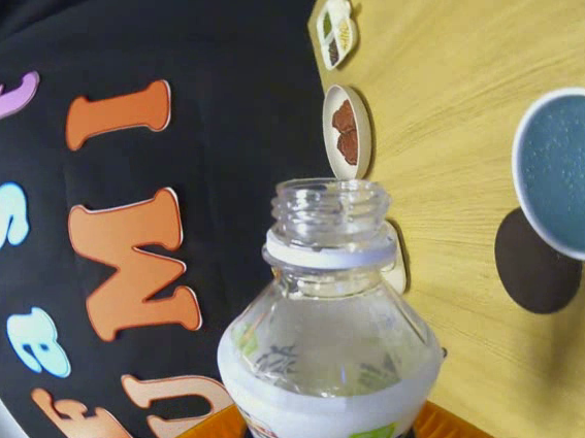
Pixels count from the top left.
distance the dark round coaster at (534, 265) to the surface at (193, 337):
28 inches
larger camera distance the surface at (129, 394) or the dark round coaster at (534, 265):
The surface at (129, 394)
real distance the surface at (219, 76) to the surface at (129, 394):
37 inches
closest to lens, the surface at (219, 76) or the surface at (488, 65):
The surface at (488, 65)
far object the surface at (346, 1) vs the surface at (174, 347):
The surface at (174, 347)
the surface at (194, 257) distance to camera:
28 inches
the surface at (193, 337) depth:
28 inches
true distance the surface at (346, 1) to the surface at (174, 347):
34 inches
